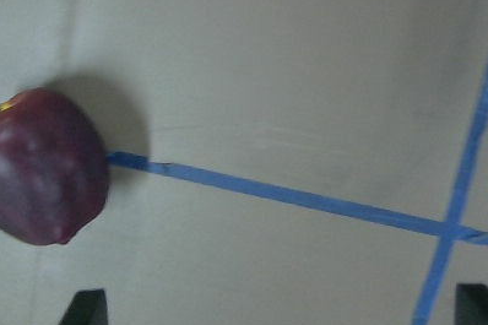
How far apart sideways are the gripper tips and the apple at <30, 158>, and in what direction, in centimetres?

left 12 centimetres

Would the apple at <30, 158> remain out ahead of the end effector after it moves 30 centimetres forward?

no

